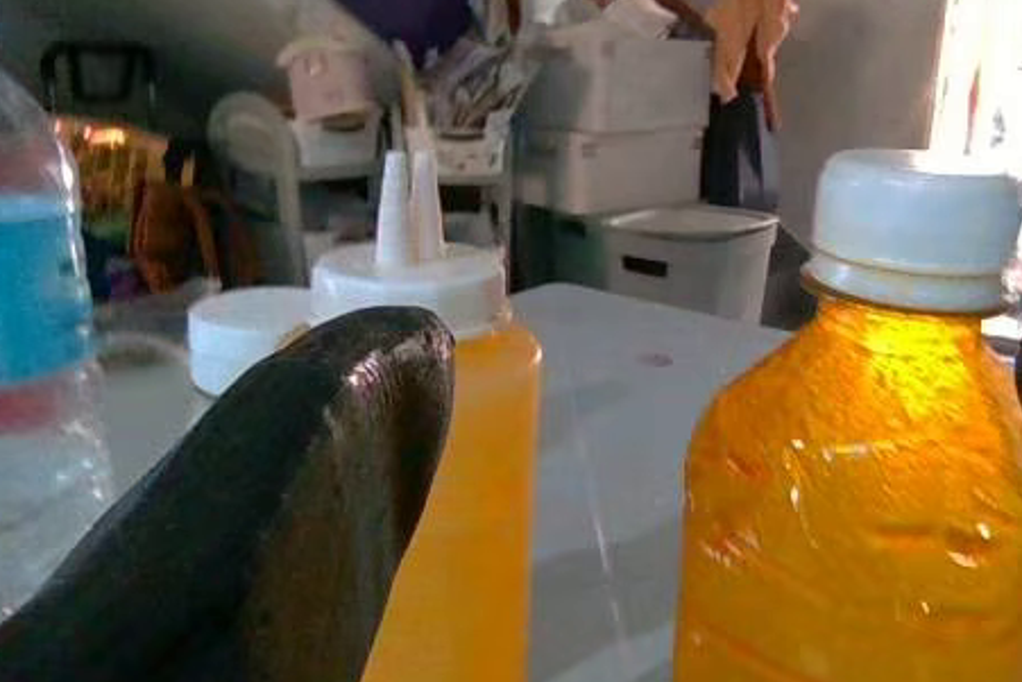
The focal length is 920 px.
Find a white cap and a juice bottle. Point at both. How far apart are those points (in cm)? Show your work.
White cap: at (914, 232), depth ≈ 12.4 cm
Juice bottle: at (869, 567), depth ≈ 12.5 cm
Offset across the image ≈ 4.6 cm
Depth offset = 12.5 - 12.4 = 0.1 cm
Distance = √(offset across the image² + depth offset²) = √(4.6² + 0.1²) = 4.6 cm
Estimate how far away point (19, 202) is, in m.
0.285
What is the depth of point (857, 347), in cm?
13.0
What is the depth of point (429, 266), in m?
0.167
